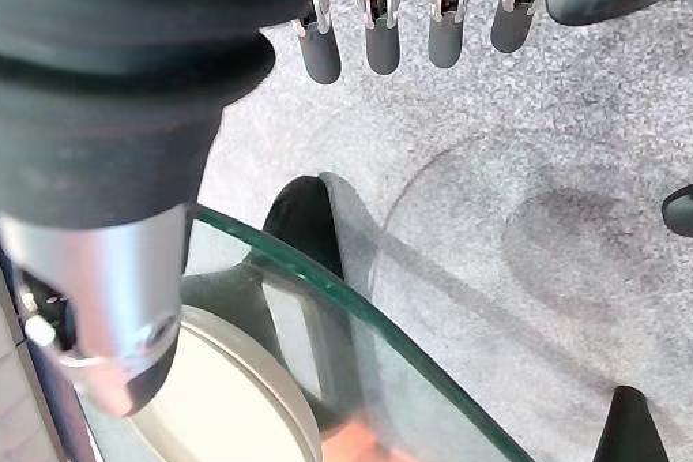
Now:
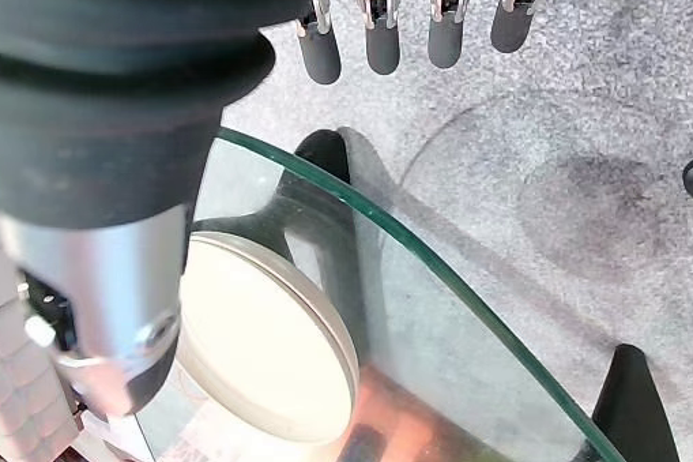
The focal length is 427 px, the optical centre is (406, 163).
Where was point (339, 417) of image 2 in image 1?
out of view
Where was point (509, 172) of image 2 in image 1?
[491, 212]
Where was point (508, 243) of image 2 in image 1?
[496, 284]
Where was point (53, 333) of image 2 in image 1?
on the gripper
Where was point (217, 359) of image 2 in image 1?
[179, 431]
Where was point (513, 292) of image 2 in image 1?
[505, 334]
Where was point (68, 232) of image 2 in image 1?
on the gripper
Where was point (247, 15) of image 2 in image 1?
on the gripper
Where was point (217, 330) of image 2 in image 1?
[177, 401]
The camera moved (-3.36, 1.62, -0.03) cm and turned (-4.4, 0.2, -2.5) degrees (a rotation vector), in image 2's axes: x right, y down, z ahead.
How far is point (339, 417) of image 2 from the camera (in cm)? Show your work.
Same point in image 1: out of view, so can't triangulate
Estimated depth ~ 30.3 cm
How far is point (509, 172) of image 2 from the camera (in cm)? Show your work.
Same point in image 1: (491, 212)
Lens distortion: small
With the camera's turn undone = (491, 212) rotated by (4.4, -0.2, 2.5) degrees = (487, 183)
Disparity in x = 487 - 509 = -22 px
Pixels from centre = 487 - 406 = 81 px
Depth = (focal length * move right - pixels from centre * move ahead) / disparity = (427 * (-3.36) - 81 * (-0.03)) / (-22) = (-1434.72 - (-2.43)) / (-22) = -1432.29 / (-22) = 65.1 cm
